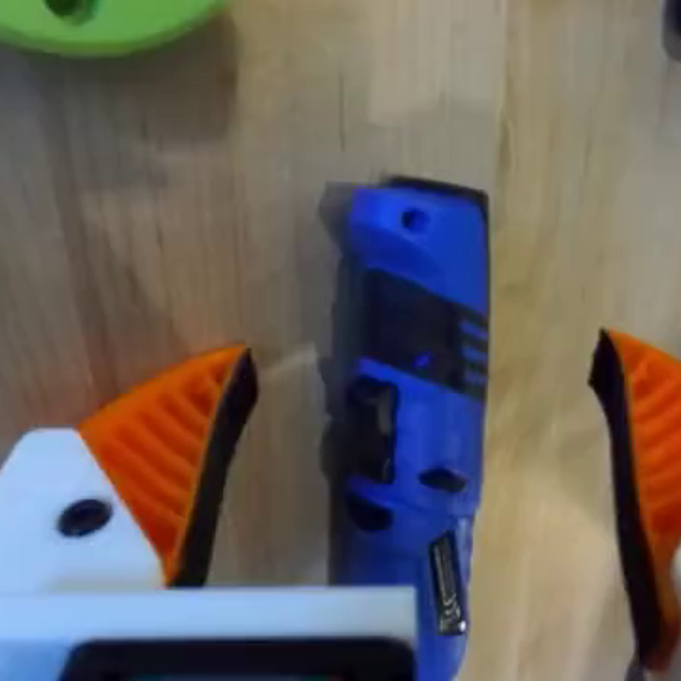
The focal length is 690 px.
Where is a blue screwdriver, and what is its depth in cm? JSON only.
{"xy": [407, 386], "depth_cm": 19.8}
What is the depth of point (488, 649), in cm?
35.5
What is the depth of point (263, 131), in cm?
17.8
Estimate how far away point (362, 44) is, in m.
0.186
